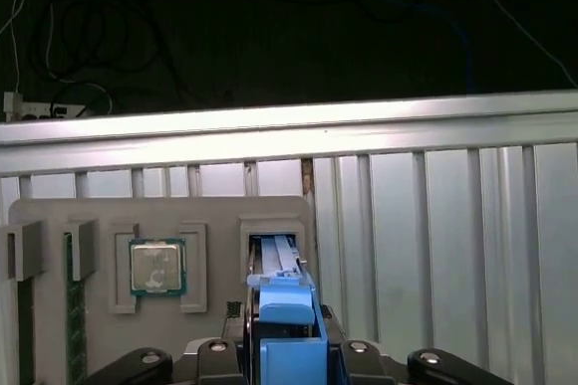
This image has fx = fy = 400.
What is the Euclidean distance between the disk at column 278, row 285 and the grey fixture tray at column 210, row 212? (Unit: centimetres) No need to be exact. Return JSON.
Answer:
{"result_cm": 13}
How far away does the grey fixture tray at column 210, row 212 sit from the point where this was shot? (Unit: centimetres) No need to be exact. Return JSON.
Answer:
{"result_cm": 27}
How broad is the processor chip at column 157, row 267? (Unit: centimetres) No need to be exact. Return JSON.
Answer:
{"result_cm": 4}
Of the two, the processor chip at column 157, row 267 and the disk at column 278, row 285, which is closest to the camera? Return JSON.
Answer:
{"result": "disk"}
